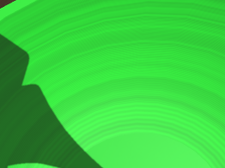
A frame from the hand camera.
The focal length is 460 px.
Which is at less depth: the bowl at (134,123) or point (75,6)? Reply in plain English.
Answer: Comparing the bowl at (134,123) and point (75,6), the smaller distance from the camera belongs to point (75,6).
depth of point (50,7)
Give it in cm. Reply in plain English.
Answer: Measured from the camera, point (50,7) is 15 cm away.
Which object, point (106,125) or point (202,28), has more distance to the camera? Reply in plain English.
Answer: As for point (106,125) and point (202,28), the farther away is point (106,125).
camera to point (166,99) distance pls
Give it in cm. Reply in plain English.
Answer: The distance from the camera to point (166,99) is 21 cm.
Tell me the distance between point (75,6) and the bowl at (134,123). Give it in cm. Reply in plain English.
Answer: The 3D distance between point (75,6) and the bowl at (134,123) comes to 7 cm.
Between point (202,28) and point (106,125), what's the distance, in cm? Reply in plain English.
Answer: A straight line from point (202,28) to point (106,125) would be 6 cm long.
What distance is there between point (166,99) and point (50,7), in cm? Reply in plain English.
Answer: Taking depth into account, point (166,99) and point (50,7) are 8 cm apart.
